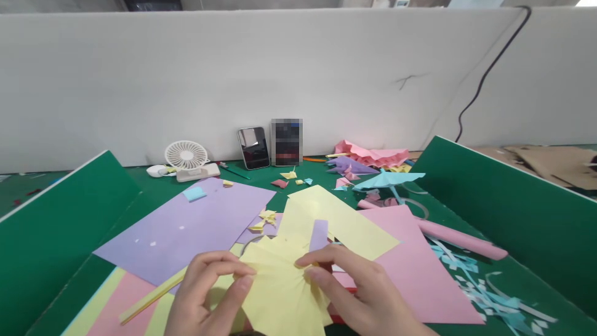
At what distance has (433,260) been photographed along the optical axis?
314 mm

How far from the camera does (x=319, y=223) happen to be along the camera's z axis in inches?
14.09

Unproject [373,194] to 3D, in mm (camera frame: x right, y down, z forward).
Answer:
(168, 82, 468)

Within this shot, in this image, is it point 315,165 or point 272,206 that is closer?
point 272,206

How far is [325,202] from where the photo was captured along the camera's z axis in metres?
0.405

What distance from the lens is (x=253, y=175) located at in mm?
511

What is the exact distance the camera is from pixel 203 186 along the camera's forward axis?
17.84 inches

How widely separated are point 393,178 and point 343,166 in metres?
0.160

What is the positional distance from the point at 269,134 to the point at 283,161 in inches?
4.79

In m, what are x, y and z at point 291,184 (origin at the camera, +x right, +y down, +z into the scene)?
(-0.019, 0.054, 0.482)

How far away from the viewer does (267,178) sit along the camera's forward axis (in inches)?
19.74

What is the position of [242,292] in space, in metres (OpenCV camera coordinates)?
(-0.048, 0.145, 0.153)

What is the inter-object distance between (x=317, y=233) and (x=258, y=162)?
394mm

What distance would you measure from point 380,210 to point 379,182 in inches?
2.84

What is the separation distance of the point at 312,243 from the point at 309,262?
0.524 feet

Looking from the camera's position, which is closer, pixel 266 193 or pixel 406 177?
pixel 406 177

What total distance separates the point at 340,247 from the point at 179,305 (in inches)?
5.83

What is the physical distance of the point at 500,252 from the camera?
32.2 centimetres

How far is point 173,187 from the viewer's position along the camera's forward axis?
1.468 feet

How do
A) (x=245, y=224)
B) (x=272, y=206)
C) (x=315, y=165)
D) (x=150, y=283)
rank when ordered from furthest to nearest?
(x=315, y=165) → (x=272, y=206) → (x=245, y=224) → (x=150, y=283)

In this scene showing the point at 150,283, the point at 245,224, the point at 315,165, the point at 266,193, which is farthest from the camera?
the point at 315,165

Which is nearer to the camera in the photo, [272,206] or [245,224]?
[245,224]

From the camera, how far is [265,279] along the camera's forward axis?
16.8 centimetres
